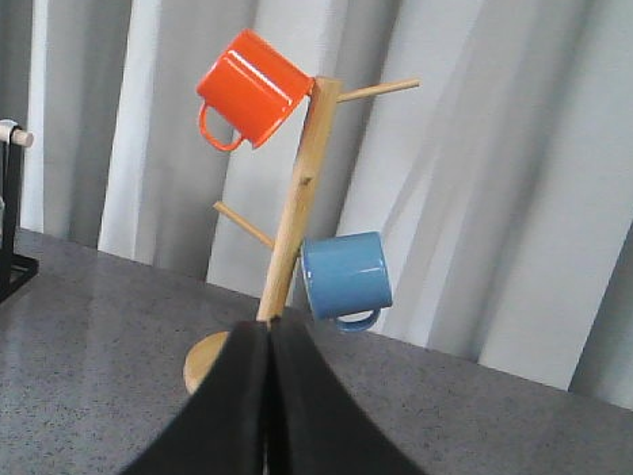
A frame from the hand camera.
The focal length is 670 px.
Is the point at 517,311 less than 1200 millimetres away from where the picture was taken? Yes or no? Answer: yes
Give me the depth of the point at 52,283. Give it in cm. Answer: It's about 69.0 centimetres away.
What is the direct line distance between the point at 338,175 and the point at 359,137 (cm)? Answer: Somewhere around 4.8 centimetres.
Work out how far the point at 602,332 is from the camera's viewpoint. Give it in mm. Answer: Roughly 732 millimetres.
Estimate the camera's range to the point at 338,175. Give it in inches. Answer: The depth is 28.5 inches.
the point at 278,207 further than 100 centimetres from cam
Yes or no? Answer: no
